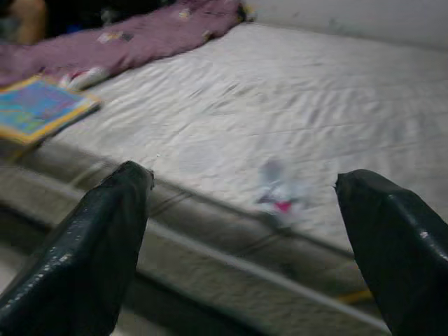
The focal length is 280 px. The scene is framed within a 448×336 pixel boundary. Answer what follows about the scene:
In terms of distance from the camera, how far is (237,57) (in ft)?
3.172

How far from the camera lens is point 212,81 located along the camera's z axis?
2.530 feet

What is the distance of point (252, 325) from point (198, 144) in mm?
311

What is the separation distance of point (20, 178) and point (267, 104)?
522 millimetres

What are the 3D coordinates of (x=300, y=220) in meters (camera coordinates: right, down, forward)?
(0.098, 0.072, 0.366)

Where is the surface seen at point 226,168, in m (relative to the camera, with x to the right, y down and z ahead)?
(0.005, 0.006, 0.450)

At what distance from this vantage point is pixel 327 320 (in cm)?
36.6

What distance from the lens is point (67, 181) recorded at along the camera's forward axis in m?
0.478

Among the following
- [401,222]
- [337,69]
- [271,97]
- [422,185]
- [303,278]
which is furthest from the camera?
[337,69]

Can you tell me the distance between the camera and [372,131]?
1.917 ft

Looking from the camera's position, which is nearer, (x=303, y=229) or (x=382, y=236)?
(x=382, y=236)

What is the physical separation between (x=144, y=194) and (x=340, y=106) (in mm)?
678

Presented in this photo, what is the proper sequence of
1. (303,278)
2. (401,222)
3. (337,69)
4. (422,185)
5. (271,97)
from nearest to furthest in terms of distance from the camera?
(401,222)
(303,278)
(422,185)
(271,97)
(337,69)

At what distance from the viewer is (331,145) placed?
0.526 meters

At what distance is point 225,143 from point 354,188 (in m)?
0.425

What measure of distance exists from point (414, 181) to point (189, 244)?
36.5 cm

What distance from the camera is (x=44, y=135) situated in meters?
0.504

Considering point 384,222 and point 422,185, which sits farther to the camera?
point 422,185

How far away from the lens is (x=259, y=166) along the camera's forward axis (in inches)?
18.02

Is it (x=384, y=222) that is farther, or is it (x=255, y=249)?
(x=255, y=249)

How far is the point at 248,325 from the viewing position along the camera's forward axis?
0.466m

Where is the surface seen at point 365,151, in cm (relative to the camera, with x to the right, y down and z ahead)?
(25.9, -2.4, 51.8)

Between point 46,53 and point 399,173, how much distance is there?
0.941 meters
